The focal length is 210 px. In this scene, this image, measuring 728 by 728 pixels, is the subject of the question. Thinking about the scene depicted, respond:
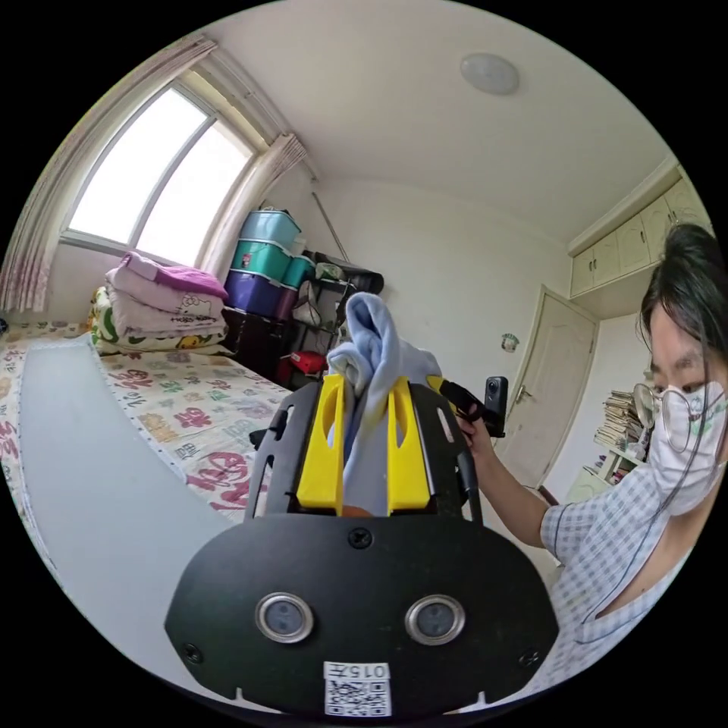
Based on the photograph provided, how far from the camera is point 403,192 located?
2.42m

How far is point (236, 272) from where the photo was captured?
185.7cm

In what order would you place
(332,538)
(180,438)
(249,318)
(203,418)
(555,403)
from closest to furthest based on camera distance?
(332,538)
(180,438)
(203,418)
(249,318)
(555,403)

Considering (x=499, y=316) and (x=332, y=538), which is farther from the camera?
(x=499, y=316)

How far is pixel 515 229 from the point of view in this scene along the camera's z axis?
211.2 centimetres

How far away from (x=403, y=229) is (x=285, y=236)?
1517 millimetres

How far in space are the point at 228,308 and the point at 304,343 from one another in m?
1.14

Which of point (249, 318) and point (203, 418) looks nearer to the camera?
point (203, 418)

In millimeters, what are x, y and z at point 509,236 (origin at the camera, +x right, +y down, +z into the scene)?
(1951, -1810, 2146)

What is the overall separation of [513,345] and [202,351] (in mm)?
3250

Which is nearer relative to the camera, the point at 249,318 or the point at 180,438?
the point at 180,438

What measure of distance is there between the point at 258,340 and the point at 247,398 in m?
1.17

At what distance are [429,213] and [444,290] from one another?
3.817 feet

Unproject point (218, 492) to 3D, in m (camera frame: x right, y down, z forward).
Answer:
(-0.421, 0.350, 0.466)

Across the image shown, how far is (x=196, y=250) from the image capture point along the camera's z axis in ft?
5.59

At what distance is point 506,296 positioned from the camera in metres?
2.24

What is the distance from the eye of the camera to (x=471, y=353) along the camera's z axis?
2389 mm

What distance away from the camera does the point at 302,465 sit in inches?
2.80

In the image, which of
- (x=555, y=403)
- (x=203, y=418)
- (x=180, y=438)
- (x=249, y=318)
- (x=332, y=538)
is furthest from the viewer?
(x=555, y=403)

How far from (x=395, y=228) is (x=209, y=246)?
7.615 ft

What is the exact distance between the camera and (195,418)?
0.72 meters

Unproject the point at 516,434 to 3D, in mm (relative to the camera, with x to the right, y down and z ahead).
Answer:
(2028, 859, 2384)

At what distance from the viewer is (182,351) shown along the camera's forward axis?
120.3 centimetres
